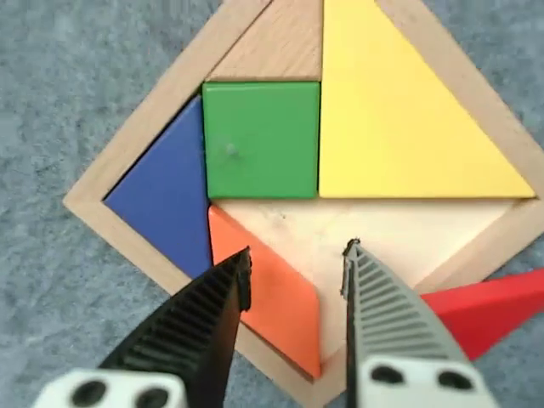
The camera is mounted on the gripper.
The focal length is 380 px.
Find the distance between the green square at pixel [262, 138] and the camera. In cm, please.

11.7

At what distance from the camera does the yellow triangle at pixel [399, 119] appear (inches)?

4.5

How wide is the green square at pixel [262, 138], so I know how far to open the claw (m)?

0.035

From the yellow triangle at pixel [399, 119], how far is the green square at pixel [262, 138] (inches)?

1.6

